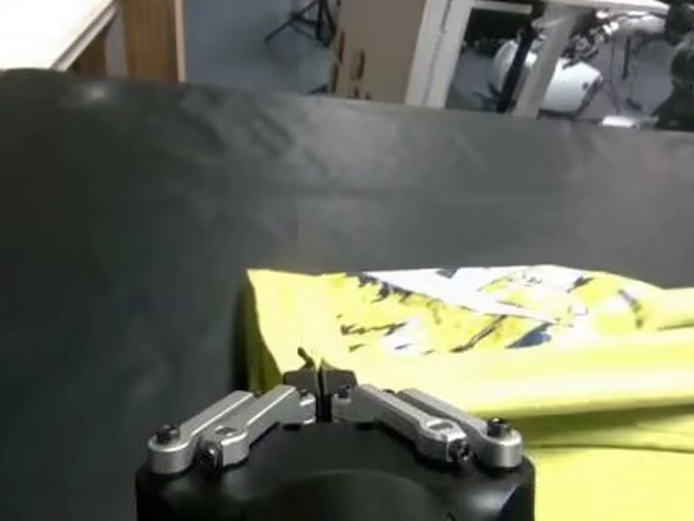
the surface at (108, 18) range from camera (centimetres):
86.9
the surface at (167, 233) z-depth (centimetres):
35.4
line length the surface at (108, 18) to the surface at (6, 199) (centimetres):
68.0
